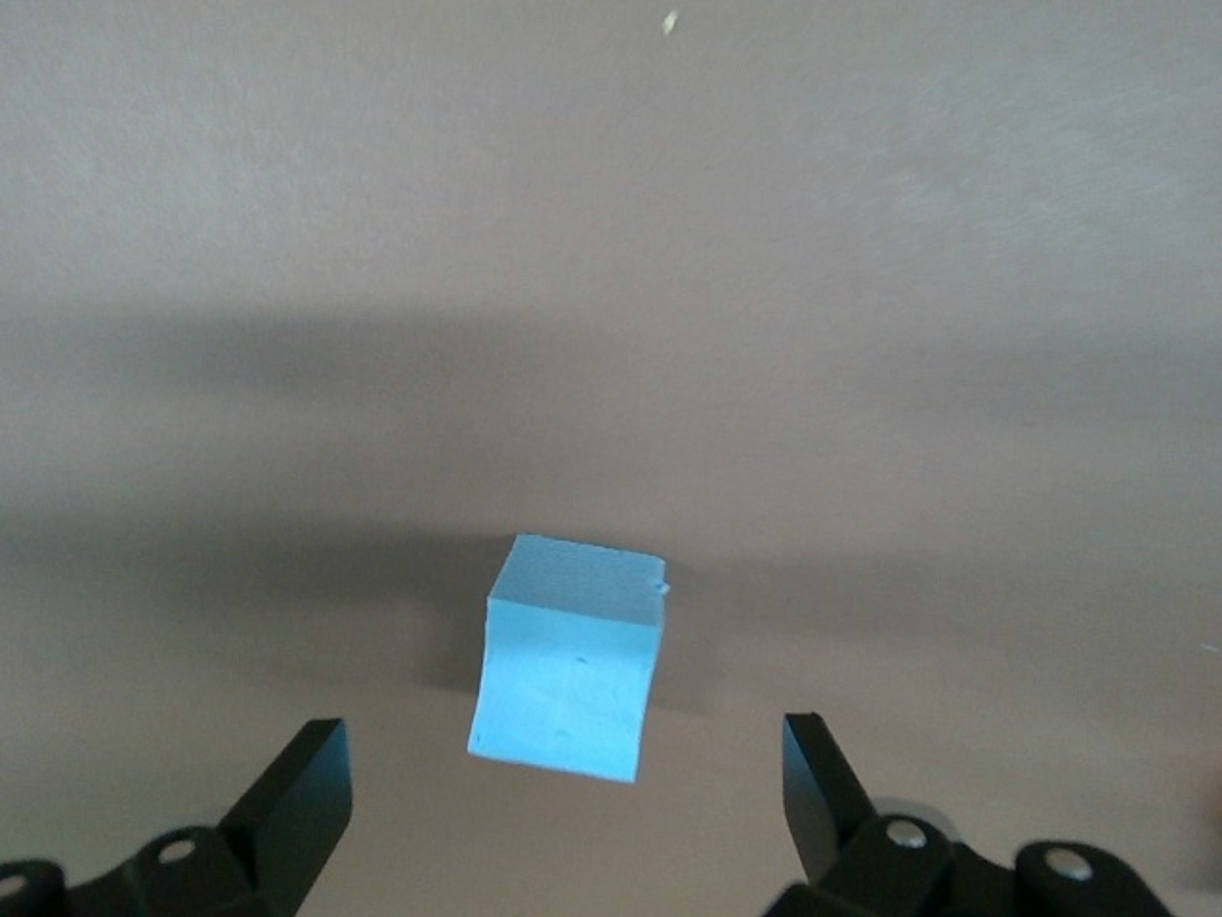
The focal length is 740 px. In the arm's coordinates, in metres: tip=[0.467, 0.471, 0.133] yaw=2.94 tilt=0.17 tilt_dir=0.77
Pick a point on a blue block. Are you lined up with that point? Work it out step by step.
Blue block: pixel (568, 660)
Spot straight below the gripper: (617, 530)
Gap right in the picture ~ -0.009 m
Gap up in the picture ~ -0.019 m
Picture right, in the arm's axes = (cos(yaw), sin(yaw)) = (cos(2.94), sin(2.94)) = (-0.980, 0.200)
Picture up, in the arm's axes = (-sin(yaw), cos(yaw)) = (-0.200, -0.980)
Move = gap right * picture right + gap up * picture up = -0.009 * (-0.980, 0.200) + (-0.019) * (-0.200, -0.980) = (0.013, 0.017) m
Target = tip + move = (0.467, 0.471) + (0.013, 0.017) = (0.480, 0.488) m
Length of the move = sqrt(0.013**2 + 0.017**2) = 0.021 m
Lined up (within 0.02 m)? 0.021 >= 0.02, so no
